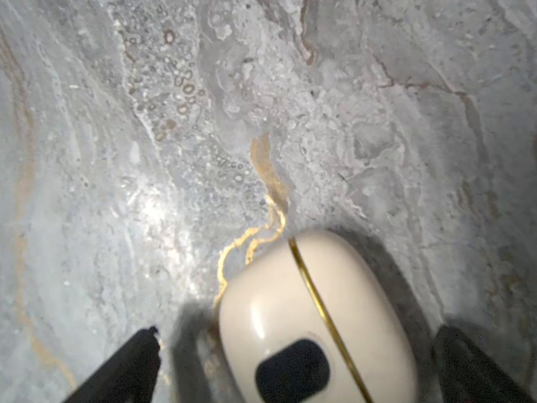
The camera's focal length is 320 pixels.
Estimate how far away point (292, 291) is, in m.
0.086
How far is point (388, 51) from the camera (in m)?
0.113
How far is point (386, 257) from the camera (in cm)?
10.3
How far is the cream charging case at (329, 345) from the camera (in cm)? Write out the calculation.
True size ~ 4.5 cm
Edges: (240, 391), (394, 313)
Size in the image = sqrt((394 - 240)**2 + (391 - 313)**2) = 173 px
Distance from the camera = focal length * true size / size in the image = 320 * 4.5 / 173 = 8.3 cm
